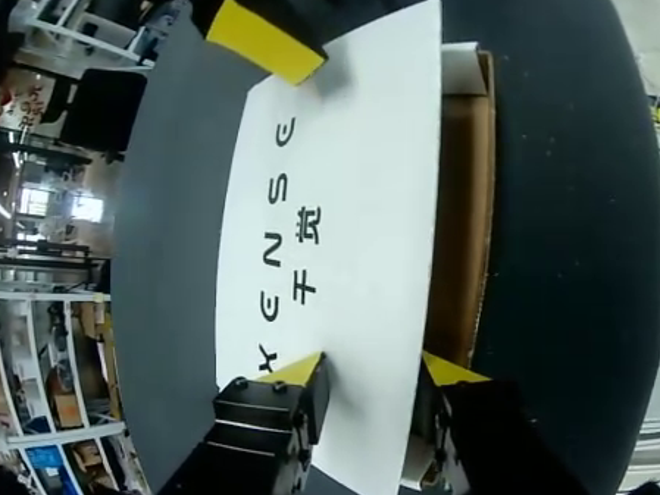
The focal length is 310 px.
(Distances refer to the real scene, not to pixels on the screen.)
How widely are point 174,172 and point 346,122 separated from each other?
30.0 cm

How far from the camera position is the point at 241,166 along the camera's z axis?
0.176 metres

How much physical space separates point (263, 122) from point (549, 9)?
0.195 metres

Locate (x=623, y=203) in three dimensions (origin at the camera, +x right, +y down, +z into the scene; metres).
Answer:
(0.137, -0.021, 0.095)

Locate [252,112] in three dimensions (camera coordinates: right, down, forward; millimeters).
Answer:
(-50, -83, 176)

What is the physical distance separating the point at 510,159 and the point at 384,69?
0.256ft

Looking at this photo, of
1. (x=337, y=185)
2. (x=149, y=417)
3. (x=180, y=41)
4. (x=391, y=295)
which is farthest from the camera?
(x=180, y=41)

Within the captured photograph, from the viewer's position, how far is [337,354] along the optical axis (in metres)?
0.115

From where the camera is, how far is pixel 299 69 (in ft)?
0.313

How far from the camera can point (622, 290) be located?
0.094 meters

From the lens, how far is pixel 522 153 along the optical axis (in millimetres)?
128

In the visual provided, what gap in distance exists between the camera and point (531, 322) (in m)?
0.121

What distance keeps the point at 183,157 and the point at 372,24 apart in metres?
0.290

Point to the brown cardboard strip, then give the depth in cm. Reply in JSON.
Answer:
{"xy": [460, 209], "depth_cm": 13.7}

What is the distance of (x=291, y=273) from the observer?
0.447 ft

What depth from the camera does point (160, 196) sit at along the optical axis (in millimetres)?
357

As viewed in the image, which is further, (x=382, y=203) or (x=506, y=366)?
(x=506, y=366)

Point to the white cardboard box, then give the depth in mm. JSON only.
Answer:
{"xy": [330, 209], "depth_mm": 122}

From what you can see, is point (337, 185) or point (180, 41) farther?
point (180, 41)
